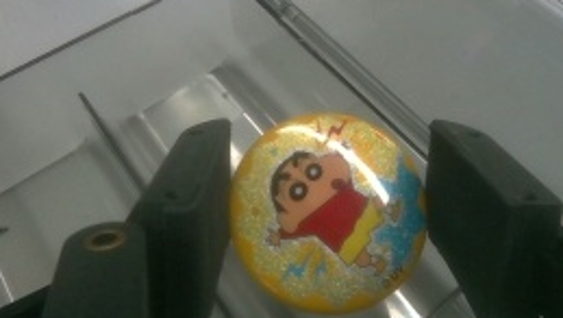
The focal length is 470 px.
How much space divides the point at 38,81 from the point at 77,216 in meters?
0.047

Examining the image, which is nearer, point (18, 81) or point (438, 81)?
point (18, 81)

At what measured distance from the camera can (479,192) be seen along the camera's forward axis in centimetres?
7.6

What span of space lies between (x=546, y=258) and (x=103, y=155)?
146 millimetres

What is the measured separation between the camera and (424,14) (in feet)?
0.665

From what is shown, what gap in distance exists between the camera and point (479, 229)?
0.077 m

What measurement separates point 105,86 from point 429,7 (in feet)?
0.458

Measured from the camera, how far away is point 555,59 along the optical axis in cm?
18.9

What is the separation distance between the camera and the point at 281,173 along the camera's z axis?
0.289ft

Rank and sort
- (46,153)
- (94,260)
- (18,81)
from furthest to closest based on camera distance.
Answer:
(46,153), (18,81), (94,260)

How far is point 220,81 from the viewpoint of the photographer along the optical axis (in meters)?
0.186

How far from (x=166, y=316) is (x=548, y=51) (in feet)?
0.614

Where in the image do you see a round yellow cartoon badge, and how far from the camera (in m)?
(329, 212), 0.087 m

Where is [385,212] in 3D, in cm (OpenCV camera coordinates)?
(1.9, 1.0, 8.8)

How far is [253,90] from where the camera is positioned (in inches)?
7.25

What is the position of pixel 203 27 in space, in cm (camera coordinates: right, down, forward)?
(-2.8, -4.7, 16.6)

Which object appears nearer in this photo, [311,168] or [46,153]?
[311,168]

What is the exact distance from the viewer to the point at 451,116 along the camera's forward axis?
0.177 m
